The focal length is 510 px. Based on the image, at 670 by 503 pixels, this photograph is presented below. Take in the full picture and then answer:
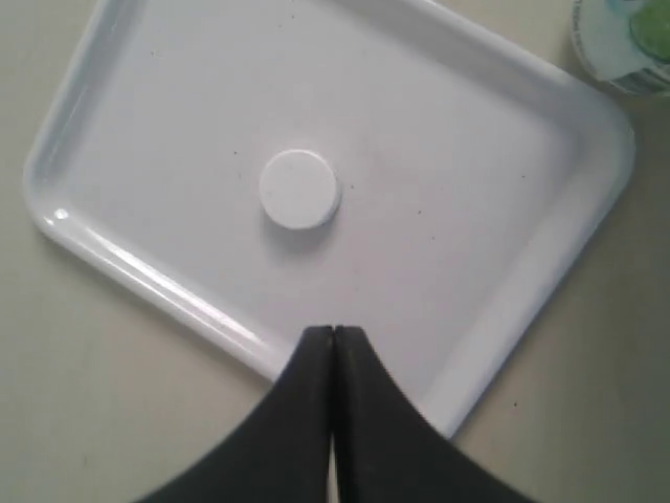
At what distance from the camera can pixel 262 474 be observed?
0.06 m

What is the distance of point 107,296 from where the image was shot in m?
0.28

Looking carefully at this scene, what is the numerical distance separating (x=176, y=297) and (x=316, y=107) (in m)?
0.12

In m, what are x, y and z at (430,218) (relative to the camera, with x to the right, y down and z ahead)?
(0.048, -0.005, 0.251)

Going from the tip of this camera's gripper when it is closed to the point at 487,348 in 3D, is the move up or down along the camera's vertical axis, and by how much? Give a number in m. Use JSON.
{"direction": "down", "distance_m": 0.026}

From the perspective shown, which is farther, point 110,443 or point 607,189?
point 110,443

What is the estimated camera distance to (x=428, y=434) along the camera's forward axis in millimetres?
75

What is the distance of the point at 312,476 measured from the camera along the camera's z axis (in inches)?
2.49

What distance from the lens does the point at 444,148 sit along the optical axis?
247 mm

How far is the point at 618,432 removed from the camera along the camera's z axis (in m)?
0.25

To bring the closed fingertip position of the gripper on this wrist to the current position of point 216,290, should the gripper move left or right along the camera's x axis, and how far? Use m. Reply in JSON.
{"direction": "left", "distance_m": 0.063}

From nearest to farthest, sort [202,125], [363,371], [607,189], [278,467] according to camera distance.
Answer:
[278,467] → [363,371] → [607,189] → [202,125]

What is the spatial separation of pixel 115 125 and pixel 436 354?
0.20 meters

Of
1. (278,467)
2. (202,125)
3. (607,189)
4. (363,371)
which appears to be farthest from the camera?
(202,125)

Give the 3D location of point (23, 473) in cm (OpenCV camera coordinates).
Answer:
(-18.1, 14.3, 30.3)

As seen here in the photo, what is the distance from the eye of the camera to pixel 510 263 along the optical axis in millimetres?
246

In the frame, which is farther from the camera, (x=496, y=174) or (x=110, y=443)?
(x=110, y=443)

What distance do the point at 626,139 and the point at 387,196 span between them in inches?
4.26

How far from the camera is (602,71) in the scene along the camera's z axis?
21.7 centimetres

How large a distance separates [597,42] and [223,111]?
172mm

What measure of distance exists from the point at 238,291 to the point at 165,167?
2.99 inches

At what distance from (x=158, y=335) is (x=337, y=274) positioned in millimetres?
105

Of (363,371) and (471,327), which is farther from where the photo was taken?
(471,327)

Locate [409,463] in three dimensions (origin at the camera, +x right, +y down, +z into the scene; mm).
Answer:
(10, 30, 67)

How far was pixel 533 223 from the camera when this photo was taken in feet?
0.80

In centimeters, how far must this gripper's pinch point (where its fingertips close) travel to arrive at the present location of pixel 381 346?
14.5

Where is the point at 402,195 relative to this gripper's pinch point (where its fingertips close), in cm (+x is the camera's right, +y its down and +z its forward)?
(3.3, -4.8, 13.3)
